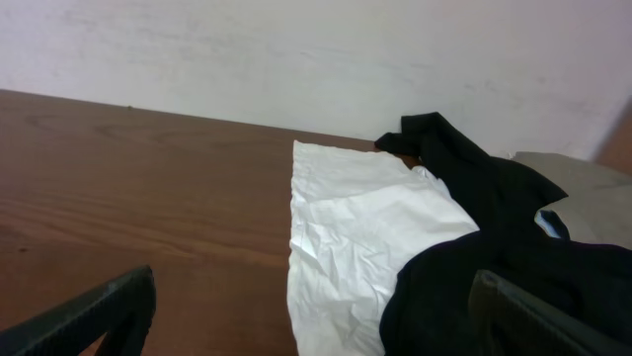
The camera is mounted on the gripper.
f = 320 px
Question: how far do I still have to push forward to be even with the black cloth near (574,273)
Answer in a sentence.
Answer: Along the tool axis, the black cloth near (574,273) sits beyond the tool tip by 16.0 cm.

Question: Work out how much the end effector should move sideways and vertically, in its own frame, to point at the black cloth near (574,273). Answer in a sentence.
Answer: The alignment correction needed for the black cloth near (574,273) in the gripper frame is 24.1 cm to the right and 13.2 cm down.

